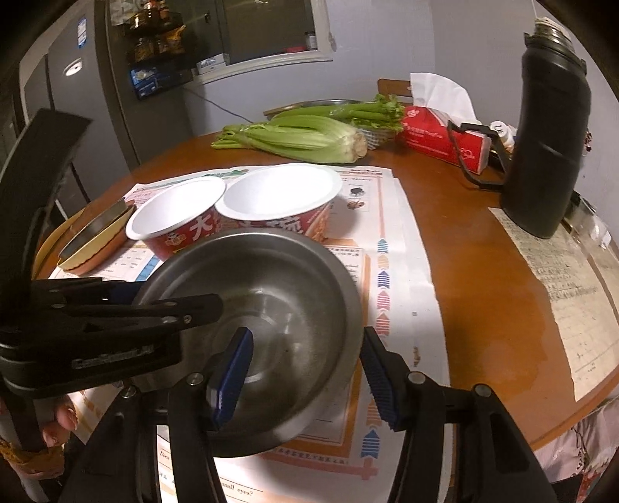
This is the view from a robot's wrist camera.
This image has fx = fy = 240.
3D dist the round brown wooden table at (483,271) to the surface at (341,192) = 18.2 centimetres.
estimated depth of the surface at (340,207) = 25.1 centimetres.
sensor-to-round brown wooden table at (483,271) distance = 17.2 centimetres.
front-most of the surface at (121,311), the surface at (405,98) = The surface at (121,311).
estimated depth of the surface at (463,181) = 28.8 centimetres.
